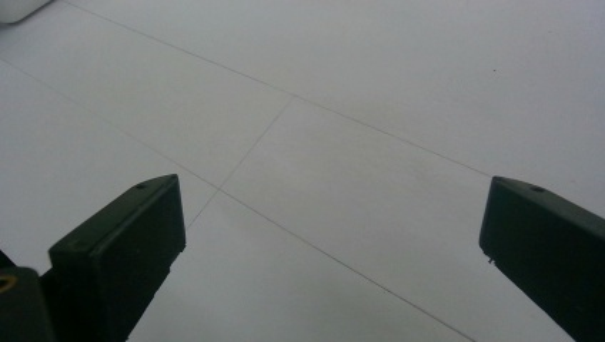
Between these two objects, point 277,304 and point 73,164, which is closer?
point 277,304

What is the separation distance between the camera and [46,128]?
10.07 inches

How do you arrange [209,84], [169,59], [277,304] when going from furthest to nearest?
[169,59], [209,84], [277,304]

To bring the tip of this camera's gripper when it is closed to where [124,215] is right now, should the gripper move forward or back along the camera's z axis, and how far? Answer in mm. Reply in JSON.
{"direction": "back", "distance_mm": 42}

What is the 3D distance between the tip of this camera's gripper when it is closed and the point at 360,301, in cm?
8.9

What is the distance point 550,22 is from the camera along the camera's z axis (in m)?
0.25

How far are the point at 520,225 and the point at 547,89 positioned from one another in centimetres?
20.0

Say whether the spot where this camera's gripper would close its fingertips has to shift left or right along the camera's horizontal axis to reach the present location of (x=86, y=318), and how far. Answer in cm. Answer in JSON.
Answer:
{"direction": "left", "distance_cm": 5.2}

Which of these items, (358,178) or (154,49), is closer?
(358,178)

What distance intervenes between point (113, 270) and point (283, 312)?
0.12 m

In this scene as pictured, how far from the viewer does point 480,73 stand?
23.3 centimetres

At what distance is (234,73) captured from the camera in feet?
0.86

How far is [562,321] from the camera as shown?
0.07 m

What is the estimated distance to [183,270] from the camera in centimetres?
18.8

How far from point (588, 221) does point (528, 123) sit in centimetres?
17.7

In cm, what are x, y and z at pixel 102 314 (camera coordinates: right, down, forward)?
(-4.0, 2.9, 6.1)

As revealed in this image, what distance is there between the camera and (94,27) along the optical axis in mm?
316

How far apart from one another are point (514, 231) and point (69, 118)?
12.32 inches

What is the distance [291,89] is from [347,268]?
143 millimetres

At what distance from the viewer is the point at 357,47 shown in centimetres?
26.0

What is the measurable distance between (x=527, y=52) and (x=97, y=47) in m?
0.38

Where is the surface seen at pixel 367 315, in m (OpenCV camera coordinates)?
(0.035, 0.078, 0.165)

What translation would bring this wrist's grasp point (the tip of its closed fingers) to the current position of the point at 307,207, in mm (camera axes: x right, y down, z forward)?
(-5, 17, 85)

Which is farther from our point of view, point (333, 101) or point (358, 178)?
point (333, 101)

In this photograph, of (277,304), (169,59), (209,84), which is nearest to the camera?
(277,304)

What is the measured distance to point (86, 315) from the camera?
2.40 inches

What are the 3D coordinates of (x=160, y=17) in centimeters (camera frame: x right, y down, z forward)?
(-14.3, -15.5, 31.2)
